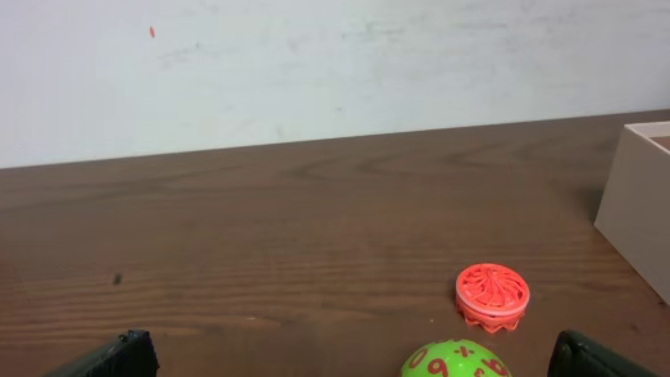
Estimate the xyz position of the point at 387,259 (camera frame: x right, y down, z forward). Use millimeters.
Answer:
(47, 64, 372)

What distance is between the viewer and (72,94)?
0.565 m

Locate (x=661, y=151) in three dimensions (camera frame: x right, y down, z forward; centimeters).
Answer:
(23.5, -2.6, 29.2)

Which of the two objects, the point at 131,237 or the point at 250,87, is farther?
the point at 250,87

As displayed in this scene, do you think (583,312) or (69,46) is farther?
(69,46)

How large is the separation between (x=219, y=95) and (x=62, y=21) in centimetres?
20.0

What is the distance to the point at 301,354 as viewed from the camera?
0.957ft

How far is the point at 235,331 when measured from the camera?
315mm

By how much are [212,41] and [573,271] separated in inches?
18.83

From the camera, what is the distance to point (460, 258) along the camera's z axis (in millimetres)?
363

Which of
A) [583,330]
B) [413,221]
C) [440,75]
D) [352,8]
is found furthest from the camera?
[440,75]

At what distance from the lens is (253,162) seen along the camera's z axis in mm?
570

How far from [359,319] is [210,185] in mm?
293

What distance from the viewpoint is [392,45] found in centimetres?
54.4

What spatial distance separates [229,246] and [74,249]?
0.166 meters

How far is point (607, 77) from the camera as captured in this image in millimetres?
572

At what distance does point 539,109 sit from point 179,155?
52.4cm

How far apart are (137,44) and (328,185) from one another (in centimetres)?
30.2

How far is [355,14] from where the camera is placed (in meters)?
0.524

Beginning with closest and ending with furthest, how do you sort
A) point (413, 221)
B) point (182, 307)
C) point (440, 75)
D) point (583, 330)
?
point (583, 330) → point (182, 307) → point (413, 221) → point (440, 75)

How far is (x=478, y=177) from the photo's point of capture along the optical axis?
48.3cm

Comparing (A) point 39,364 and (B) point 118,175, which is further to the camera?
(B) point 118,175

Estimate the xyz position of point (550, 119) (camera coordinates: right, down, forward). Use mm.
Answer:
(315, -100, 603)
